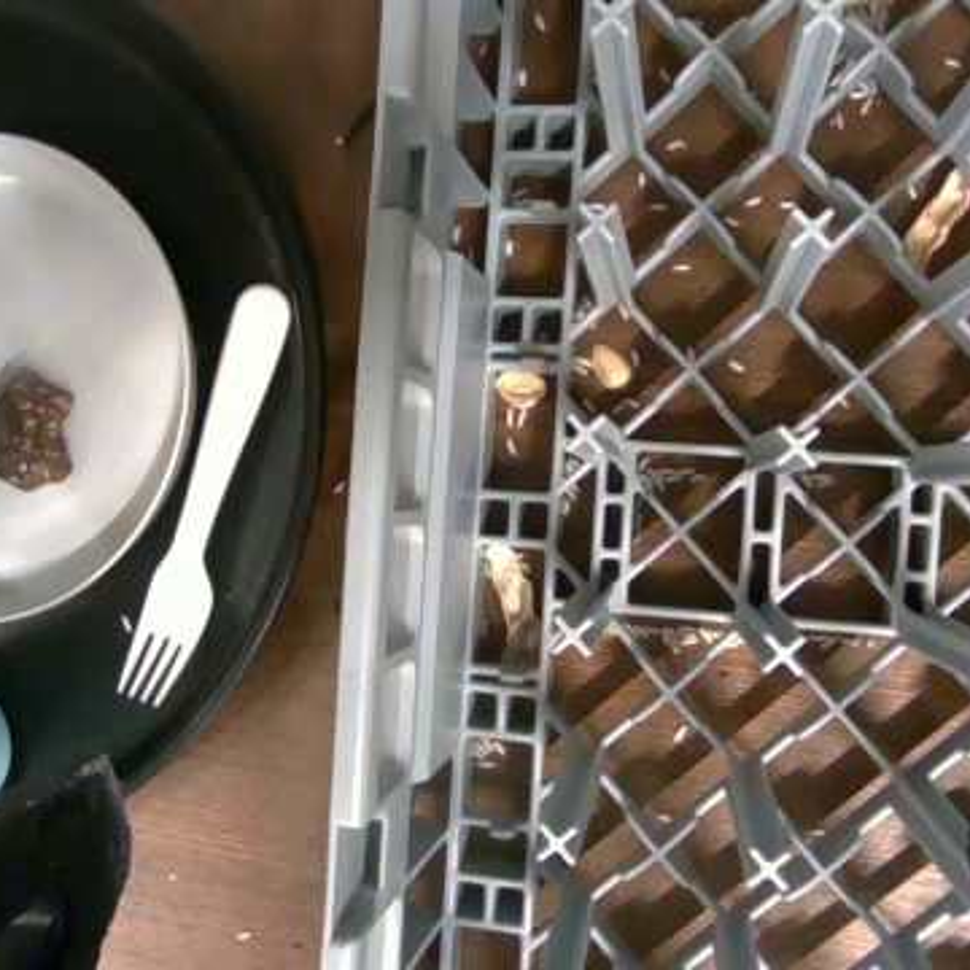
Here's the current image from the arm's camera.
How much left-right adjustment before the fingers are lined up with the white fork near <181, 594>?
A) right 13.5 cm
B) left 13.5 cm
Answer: B
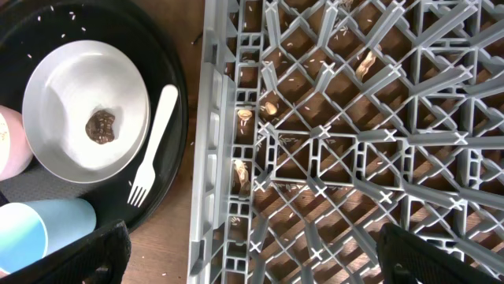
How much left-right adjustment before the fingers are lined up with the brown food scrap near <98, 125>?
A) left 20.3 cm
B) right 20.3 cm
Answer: A
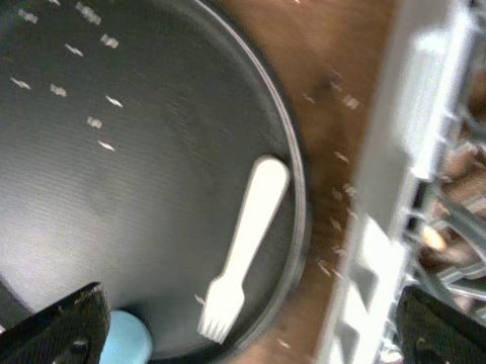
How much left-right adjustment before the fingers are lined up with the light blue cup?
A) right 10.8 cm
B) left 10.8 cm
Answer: B
